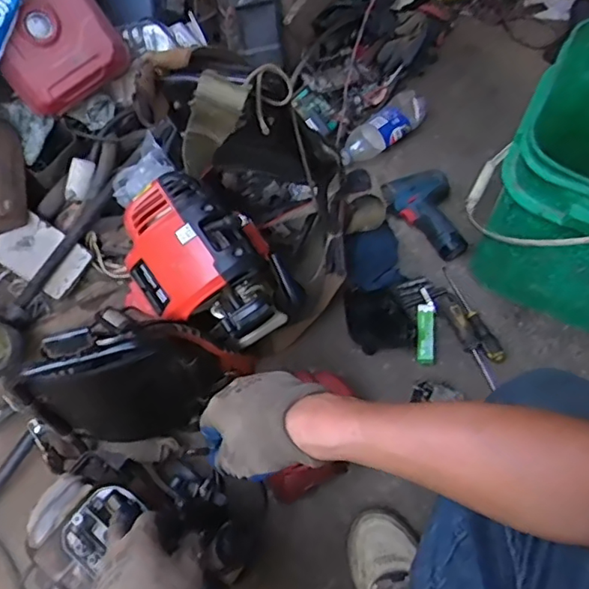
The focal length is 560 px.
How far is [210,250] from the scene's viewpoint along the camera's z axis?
2.210 feet

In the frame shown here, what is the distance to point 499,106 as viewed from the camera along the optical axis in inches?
50.13

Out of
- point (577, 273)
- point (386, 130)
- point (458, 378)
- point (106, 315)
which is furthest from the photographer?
point (386, 130)

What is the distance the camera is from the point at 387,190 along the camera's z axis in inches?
42.36

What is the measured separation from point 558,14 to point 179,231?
3.991 feet

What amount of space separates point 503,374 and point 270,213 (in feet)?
1.526

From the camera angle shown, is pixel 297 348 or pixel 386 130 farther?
pixel 386 130

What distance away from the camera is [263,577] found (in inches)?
31.18

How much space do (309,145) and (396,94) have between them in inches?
20.82

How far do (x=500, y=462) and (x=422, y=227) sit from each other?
2.257 ft

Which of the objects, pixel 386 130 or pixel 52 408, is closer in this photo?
pixel 52 408

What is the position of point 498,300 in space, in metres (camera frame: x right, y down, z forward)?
(0.358, 0.011, 0.992)

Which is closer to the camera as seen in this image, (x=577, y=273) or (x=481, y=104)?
(x=577, y=273)

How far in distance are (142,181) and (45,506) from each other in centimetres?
53.8

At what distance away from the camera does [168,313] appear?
2.289 feet

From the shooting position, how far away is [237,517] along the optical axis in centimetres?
81.4

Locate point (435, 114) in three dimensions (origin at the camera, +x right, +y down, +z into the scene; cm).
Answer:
(29.2, -37.5, 118.3)

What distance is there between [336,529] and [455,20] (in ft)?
3.896

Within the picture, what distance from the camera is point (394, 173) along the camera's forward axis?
113.4 cm

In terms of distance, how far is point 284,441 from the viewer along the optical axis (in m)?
0.432

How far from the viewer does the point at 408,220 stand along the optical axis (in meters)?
1.029

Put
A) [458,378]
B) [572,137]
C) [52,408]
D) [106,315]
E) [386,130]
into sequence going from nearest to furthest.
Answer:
1. [106,315]
2. [52,408]
3. [458,378]
4. [572,137]
5. [386,130]

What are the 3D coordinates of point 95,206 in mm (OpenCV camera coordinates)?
(-332, -147, 943)
